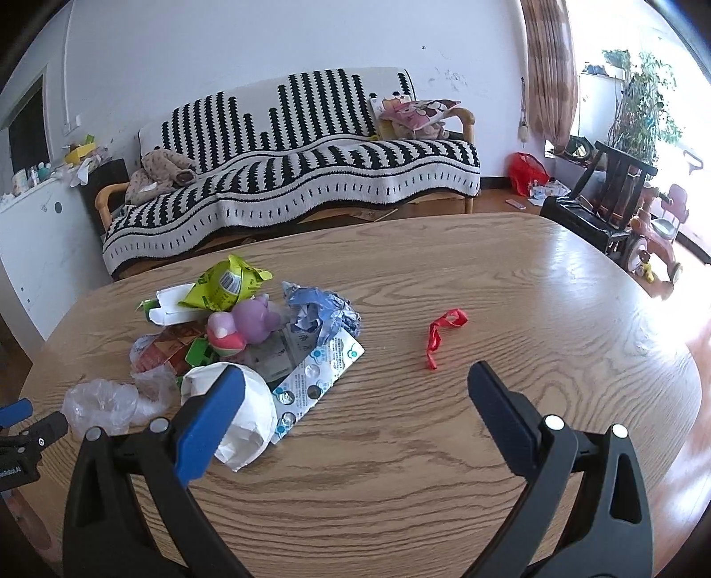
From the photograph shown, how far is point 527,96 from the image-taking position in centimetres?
150.0

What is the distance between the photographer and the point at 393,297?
0.313 meters

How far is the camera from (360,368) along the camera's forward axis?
9.40 inches

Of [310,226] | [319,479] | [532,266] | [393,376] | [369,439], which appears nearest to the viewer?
[319,479]

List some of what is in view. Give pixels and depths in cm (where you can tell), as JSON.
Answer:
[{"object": "dark chair", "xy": [600, 196]}, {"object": "blister pack", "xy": [318, 378], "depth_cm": 20.7}, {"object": "toy tricycle", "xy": [657, 236]}, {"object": "white paper wad", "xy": [249, 414], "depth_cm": 16.3}, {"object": "red ribbon", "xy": [434, 341], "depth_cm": 24.5}]

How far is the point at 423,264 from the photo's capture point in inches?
14.25

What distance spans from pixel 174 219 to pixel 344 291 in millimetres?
854

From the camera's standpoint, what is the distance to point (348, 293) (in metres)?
0.326

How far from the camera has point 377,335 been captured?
26.8cm

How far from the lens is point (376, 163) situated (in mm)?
915

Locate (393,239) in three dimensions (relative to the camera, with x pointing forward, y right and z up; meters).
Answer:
(0.426, 0.057, 0.084)

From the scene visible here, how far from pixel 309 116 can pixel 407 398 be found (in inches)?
56.91

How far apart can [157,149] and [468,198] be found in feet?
5.435

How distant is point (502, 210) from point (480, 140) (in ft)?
2.051

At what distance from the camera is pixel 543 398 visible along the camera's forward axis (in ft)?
0.604

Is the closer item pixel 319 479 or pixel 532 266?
pixel 319 479

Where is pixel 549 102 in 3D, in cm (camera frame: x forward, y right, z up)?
(136.6, 155.2, 153.1)

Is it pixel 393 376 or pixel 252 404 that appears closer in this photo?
pixel 252 404
